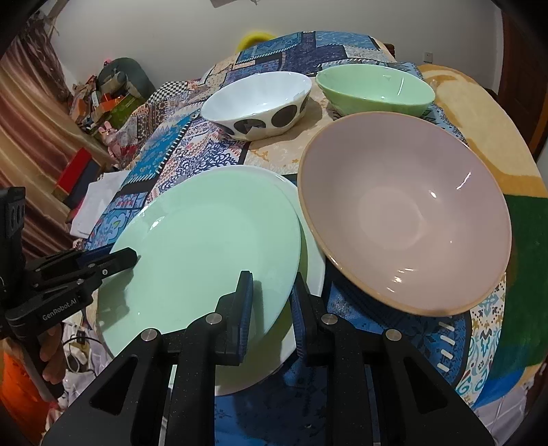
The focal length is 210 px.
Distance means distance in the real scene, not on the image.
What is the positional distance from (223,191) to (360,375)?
156mm

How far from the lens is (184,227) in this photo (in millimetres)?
172

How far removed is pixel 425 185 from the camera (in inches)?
5.36

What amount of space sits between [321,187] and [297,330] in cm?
8.6

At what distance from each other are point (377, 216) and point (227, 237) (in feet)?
0.367

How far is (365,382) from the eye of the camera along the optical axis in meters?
0.045

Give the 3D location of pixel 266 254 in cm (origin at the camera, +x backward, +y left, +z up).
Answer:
(-12.9, 0.1, -1.6)

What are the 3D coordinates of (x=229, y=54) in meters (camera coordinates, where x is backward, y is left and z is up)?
(-1.088, 0.266, 1.208)

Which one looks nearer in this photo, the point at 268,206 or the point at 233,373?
the point at 233,373

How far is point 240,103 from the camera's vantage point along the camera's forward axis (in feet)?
0.873

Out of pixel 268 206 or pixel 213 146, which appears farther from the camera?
pixel 213 146

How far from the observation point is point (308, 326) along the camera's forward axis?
0.074m

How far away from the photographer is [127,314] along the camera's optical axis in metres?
0.136

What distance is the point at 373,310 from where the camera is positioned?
0.113 meters

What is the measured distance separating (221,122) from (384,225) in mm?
183

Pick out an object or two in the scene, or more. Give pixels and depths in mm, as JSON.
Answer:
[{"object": "spotted white bowl", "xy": [257, 103], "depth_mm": 269}, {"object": "pink bowl", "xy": [404, 213], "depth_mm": 138}, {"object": "green plate", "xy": [206, 247], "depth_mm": 155}, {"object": "white plate", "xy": [310, 254], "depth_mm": 124}]

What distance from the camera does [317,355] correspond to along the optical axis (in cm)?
6.4

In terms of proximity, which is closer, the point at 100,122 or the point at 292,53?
the point at 292,53
